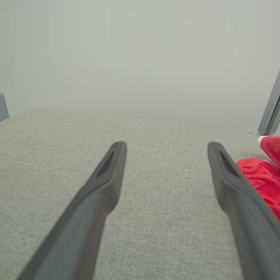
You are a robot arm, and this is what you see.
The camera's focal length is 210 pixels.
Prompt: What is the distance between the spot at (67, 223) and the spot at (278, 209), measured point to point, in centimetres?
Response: 21.6 cm

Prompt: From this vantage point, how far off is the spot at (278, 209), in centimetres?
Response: 20.2 cm

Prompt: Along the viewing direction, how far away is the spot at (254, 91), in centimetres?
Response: 63.2 cm

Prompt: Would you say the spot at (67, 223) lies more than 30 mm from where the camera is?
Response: yes

